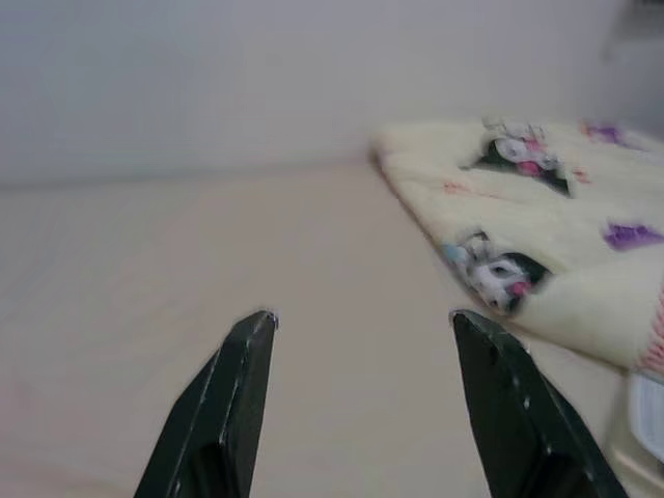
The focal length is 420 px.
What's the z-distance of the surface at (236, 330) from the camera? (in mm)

94 millimetres

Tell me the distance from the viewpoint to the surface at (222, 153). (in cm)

86.8 centimetres

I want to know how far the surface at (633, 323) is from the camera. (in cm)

50.6 centimetres

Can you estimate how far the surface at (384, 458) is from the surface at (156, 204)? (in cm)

59.9 centimetres

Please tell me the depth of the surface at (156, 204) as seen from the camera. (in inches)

30.9 inches

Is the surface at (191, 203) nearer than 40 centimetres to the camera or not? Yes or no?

no

